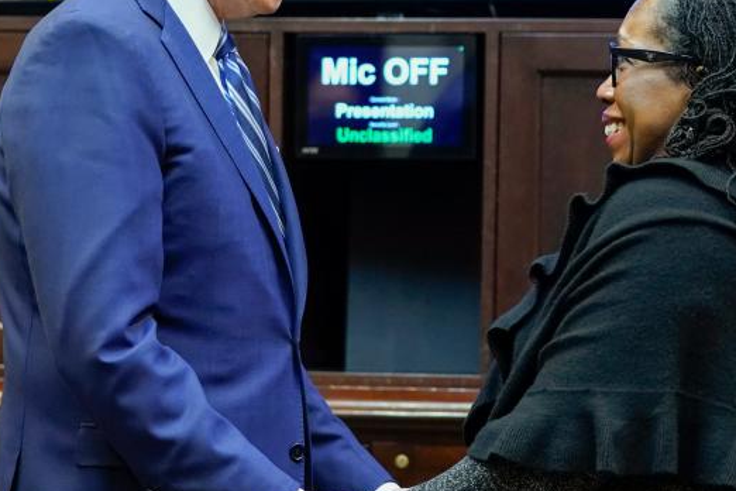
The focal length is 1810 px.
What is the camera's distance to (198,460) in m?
2.06

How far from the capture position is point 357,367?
4042 mm

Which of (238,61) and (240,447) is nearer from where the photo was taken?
(240,447)

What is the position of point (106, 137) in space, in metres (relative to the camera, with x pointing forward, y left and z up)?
(2.06, 0.30, 0.12)

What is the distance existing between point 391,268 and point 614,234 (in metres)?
2.16

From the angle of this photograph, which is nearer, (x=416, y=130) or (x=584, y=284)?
(x=584, y=284)

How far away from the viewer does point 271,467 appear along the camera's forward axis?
213cm

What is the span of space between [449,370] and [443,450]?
1.07 ft

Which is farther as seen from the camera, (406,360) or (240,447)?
(406,360)

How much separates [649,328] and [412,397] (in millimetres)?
1827

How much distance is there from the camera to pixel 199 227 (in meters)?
2.14

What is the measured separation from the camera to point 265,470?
212 cm

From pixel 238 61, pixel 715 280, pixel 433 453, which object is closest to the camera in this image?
pixel 715 280

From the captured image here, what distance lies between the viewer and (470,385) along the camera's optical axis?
12.4 feet

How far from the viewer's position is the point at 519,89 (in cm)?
372

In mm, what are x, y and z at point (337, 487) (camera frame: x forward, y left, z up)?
(2503, 41, -331)

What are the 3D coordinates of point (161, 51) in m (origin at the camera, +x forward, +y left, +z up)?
(2.17, 0.25, 0.23)

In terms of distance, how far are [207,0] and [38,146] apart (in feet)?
1.20

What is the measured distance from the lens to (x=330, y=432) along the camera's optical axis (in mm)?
2516

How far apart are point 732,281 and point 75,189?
737 millimetres

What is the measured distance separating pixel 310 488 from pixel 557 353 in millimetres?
513

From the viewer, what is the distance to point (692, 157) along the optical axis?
6.73 ft

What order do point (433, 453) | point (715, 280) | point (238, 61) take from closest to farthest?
point (715, 280) < point (238, 61) < point (433, 453)
